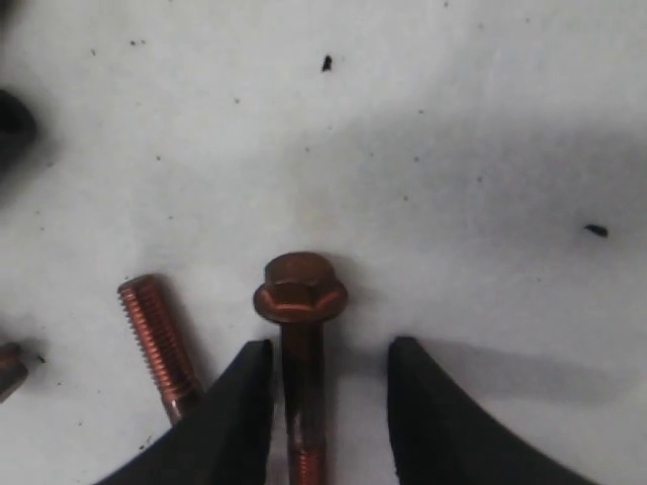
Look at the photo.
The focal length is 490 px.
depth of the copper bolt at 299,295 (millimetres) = 101
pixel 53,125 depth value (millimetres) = 112
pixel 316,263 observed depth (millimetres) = 108
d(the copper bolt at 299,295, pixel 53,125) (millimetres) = 68
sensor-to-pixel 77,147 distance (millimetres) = 113
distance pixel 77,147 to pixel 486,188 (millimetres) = 92
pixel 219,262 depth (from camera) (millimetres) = 117
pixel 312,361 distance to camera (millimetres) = 111
